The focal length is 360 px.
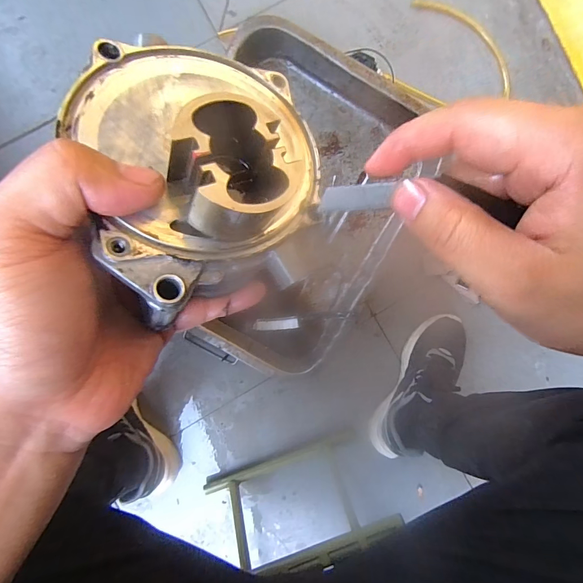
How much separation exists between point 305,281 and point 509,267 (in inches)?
21.61

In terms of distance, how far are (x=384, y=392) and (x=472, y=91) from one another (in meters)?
0.598

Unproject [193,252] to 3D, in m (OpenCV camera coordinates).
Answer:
(-0.039, -0.015, 0.144)

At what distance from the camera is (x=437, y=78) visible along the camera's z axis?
66.9cm

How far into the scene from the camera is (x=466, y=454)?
0.444 m

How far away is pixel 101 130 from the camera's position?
139 millimetres

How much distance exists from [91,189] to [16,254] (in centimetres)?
2.9

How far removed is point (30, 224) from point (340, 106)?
24.02 inches

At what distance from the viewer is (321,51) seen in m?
0.530

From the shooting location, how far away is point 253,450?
0.686 meters

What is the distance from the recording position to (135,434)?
0.583m

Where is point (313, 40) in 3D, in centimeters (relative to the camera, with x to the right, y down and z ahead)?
(3.3, -36.3, 52.5)

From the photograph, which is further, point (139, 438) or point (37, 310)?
point (139, 438)

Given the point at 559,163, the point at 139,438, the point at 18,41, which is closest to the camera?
the point at 559,163

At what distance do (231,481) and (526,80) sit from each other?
3.106 feet

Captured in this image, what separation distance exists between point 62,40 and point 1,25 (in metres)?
0.100

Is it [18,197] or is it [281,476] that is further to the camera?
[281,476]

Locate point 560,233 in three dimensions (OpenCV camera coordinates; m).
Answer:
(0.086, -0.018, 0.112)

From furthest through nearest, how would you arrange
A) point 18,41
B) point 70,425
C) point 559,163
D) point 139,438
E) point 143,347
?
point 18,41 > point 139,438 > point 143,347 > point 70,425 > point 559,163

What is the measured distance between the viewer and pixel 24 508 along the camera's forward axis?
140 millimetres

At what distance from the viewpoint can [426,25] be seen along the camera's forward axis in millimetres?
682

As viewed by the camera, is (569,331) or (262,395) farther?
(262,395)

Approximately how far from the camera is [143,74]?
153 mm
